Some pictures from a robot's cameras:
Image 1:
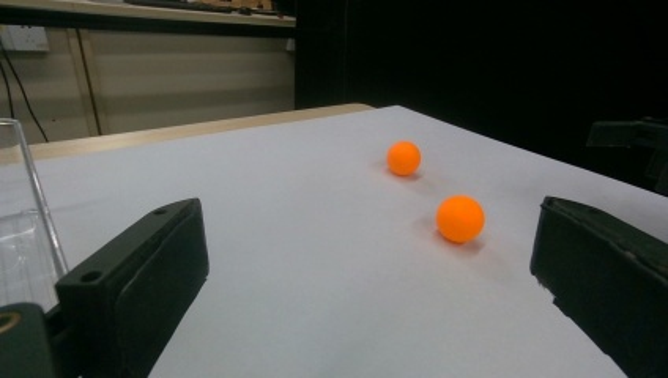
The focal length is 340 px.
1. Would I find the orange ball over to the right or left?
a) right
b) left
a)
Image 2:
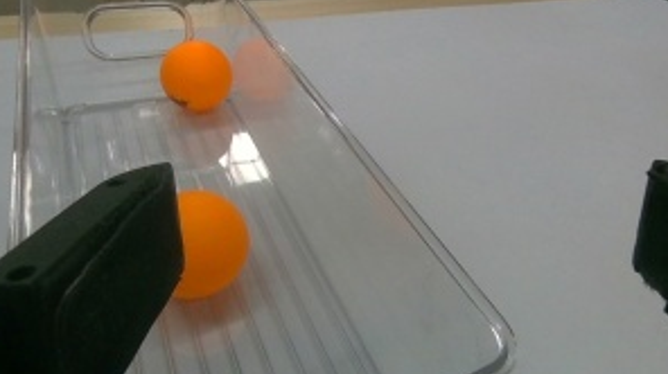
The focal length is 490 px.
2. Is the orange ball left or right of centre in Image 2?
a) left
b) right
a)
